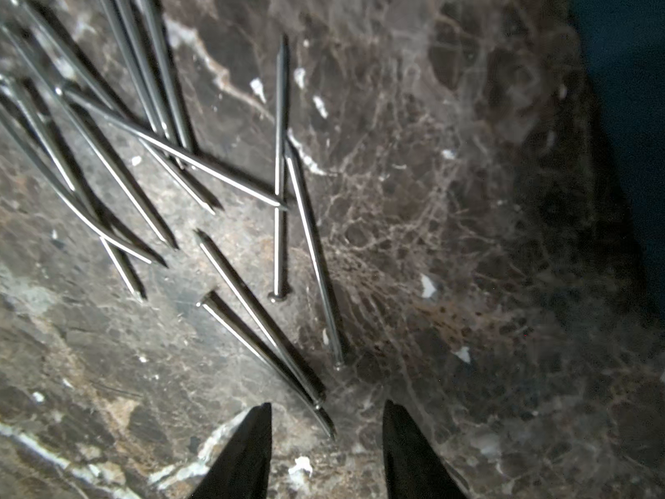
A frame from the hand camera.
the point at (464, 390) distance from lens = 108 mm.
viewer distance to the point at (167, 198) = 93 mm.
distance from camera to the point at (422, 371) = 106 mm.
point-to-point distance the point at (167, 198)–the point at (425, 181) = 86 mm.
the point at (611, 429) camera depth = 110 mm.
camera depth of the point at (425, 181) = 90 mm.
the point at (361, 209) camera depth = 93 mm.
